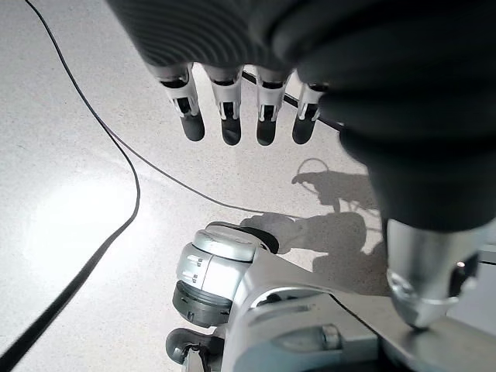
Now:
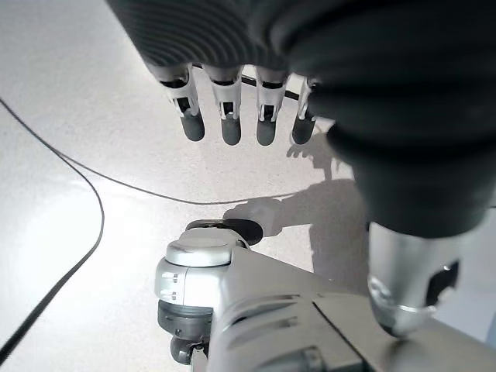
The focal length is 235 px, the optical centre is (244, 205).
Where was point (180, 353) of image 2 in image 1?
[176, 350]
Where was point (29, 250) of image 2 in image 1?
[58, 215]
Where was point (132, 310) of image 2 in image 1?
[137, 294]
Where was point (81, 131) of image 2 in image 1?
[134, 116]
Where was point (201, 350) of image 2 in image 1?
[196, 352]
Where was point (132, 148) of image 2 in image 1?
[175, 141]
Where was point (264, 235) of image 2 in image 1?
[279, 250]
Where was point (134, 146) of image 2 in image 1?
[177, 139]
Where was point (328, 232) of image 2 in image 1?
[341, 262]
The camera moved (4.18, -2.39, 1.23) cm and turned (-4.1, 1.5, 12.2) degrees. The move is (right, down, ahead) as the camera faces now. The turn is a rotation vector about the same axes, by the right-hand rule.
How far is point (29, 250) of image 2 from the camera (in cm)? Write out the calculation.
Same point in image 1: (58, 215)
Lens distortion: small
With the camera's turn undone = (58, 215) rotated by (4.1, -1.5, -12.2) degrees = (54, 239)
Parallax in x = 54 - 29 = 25 px
Pixels from centre = 54 - 244 = -190 px
Depth = (focal length * move right - pixels from centre * move ahead) / parallax = (235 * 4.18 - (-190) * 1.23) / 25 = (982.3 - (-233.7)) / 25 = 1216 / 25 = 48.6 cm
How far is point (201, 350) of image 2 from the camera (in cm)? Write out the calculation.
Same point in image 1: (196, 352)
Lens distortion: small
With the camera's turn undone = (196, 352) rotated by (4.1, -1.5, -12.2) degrees = (221, 337)
Parallax in x = 221 - 201 = 20 px
Pixels from centre = 221 - 244 = -23 px
Depth = (focal length * move right - pixels from centre * move ahead) / parallax = (235 * 4.18 - (-23) * 1.23) / 20 = (982.3 - (-28.29)) / 20 = 1010.59 / 20 = 50.5 cm
